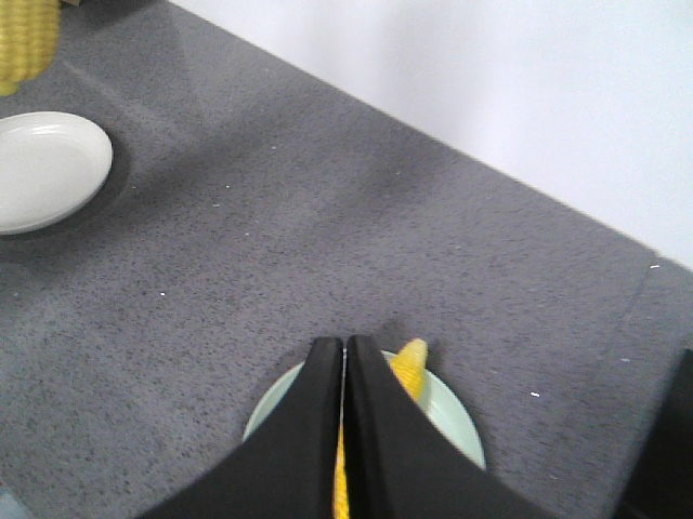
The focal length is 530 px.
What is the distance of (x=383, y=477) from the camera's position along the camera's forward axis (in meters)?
0.067

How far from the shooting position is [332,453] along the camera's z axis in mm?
83

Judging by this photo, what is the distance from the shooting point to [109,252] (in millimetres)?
570

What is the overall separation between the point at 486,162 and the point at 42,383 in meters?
0.540

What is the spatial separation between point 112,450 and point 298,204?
313 mm

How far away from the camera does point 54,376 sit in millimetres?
482

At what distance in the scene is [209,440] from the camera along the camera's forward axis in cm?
45.5

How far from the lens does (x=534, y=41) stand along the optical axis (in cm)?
54.6

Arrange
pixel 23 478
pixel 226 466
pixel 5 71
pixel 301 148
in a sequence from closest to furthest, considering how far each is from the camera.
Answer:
1. pixel 226 466
2. pixel 5 71
3. pixel 23 478
4. pixel 301 148

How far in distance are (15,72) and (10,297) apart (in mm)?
364

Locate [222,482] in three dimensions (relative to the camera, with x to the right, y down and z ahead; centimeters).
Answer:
(-1.5, 2.8, 6.3)

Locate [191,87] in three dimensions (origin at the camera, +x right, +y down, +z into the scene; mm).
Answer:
(-218, -218, 752)

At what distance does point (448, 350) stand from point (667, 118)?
0.992 feet

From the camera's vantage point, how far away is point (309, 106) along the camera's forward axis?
73.7 centimetres

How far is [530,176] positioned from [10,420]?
0.590 meters

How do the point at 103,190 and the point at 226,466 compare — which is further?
the point at 103,190

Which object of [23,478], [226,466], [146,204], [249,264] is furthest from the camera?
[146,204]

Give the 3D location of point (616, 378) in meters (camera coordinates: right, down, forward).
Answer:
(0.254, 0.129, 0.509)

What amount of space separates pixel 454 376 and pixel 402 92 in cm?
37.8

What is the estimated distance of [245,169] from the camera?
0.658m

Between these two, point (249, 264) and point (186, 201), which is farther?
point (186, 201)

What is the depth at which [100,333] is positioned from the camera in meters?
0.511

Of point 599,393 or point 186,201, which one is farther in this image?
point 186,201
